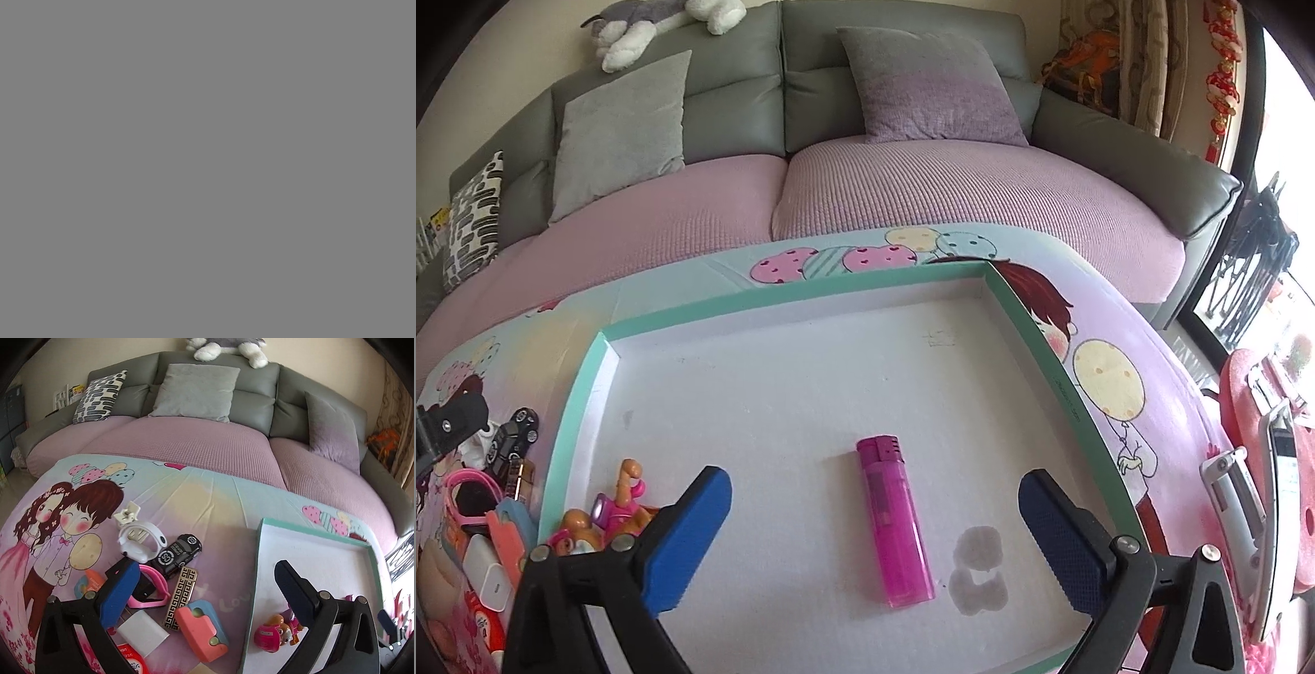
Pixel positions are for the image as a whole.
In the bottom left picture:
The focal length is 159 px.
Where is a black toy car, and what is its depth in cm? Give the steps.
Location: (178, 552)
Edges: (168, 546), (186, 565)
Apparent span = sqrt((186 - 168)^2 + (565 - 546)^2) = 26 px
Actual span ≈ 3.2 cm
Distance = focal length * actual span / apparent span = 159 * 3.2 / 26 = 19.6 cm
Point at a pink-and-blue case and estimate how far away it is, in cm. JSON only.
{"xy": [203, 630], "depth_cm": 12.8}
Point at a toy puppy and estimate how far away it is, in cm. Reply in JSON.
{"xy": [277, 629], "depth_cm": 12.0}
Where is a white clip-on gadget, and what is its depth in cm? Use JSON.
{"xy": [140, 537], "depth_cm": 20.7}
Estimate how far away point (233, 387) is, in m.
0.616
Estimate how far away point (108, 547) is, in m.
0.198
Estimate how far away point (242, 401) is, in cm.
67.4
